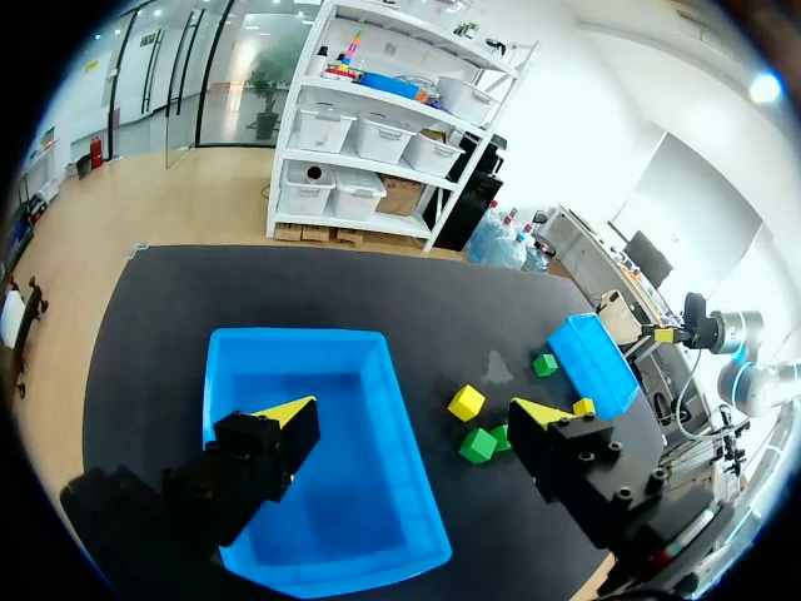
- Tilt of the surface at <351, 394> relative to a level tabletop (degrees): 2
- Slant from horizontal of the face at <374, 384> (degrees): 85
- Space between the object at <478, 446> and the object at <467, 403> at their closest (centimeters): 2
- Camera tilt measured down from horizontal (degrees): 42
